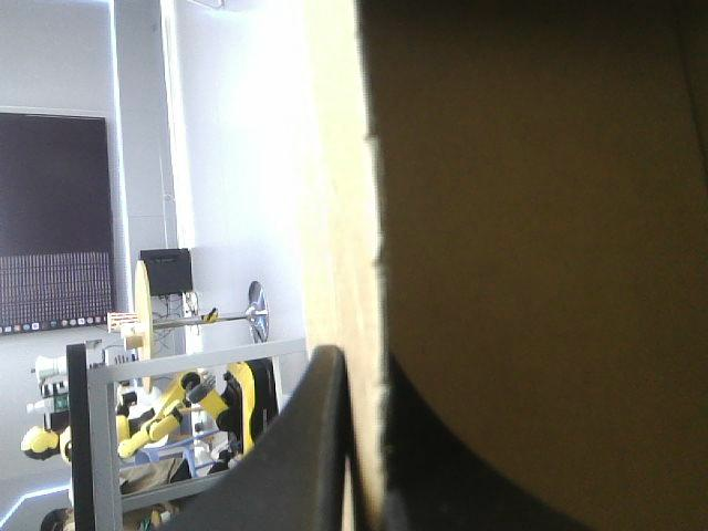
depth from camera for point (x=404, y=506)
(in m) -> 0.062 metres
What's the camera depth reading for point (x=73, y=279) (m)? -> 3.419 metres
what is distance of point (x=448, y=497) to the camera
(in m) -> 0.064 metres
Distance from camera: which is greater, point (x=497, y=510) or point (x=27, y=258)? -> Point (x=27, y=258)
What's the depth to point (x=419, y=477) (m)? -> 0.068 metres
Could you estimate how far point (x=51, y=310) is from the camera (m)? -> 3.350 metres
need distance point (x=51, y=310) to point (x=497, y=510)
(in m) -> 3.783 metres
